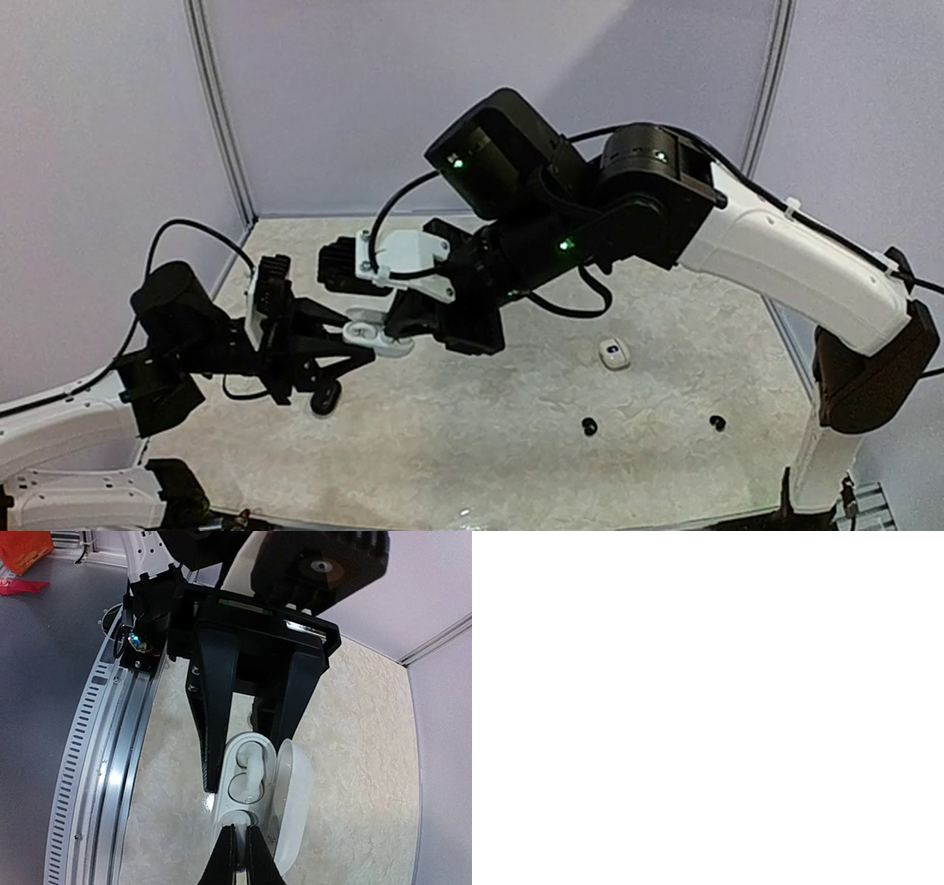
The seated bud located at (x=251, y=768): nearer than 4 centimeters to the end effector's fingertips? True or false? true
